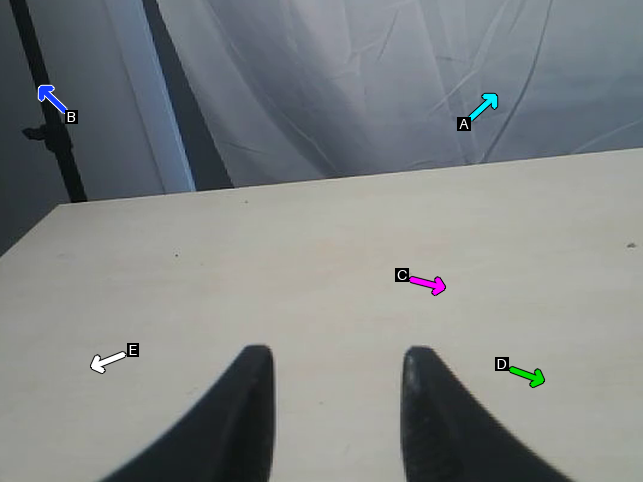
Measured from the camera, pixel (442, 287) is 46.7 cm away.
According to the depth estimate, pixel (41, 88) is 76.0 cm from the camera.
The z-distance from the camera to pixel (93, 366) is 44.7 cm.
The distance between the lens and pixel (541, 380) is 36.9 cm.
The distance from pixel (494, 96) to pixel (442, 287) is 40.1 cm.
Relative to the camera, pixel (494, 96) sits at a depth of 77.1 cm.
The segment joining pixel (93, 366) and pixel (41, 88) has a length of 46.3 cm.
